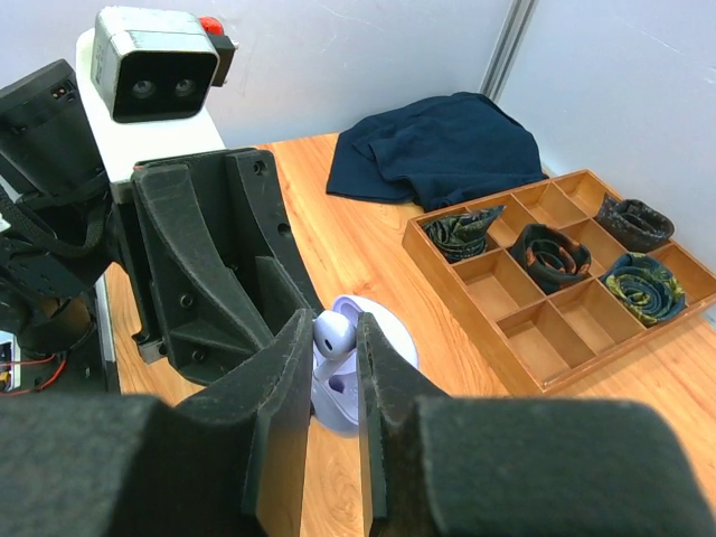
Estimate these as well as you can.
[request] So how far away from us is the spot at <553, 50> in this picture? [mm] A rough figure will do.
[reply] Approx. 724mm
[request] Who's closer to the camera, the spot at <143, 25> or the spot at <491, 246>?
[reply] The spot at <143, 25>
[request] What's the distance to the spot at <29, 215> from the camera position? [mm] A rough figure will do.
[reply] Approx. 259mm
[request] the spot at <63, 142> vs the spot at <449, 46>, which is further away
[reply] The spot at <449, 46>
